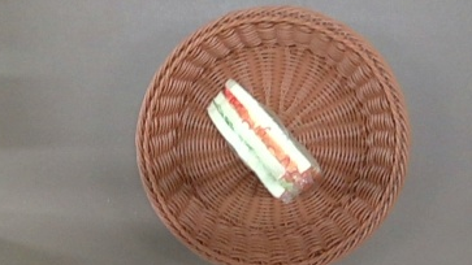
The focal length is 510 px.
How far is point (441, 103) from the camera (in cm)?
58.4
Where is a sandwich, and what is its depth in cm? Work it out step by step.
Location: (264, 140)
Opposite edges: (240, 157), (278, 122)
Apparent size = √((278 - 240)² + (157 - 122)²) = 52 px
Real size ≈ 5.2 cm
Depth = focal length · real size / apparent size = 510 · 5.2 / 52 = 51.0 cm
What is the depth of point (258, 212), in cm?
59.7
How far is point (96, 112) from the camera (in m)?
0.597
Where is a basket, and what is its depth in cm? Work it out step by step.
Location: (342, 94)
Opposite edges: (135, 140), (410, 140)
Apparent size = 410 - 135 = 275 px
Real size ≈ 29.3 cm
Depth = focal length · real size / apparent size = 510 · 29.3 / 275 = 54.3 cm
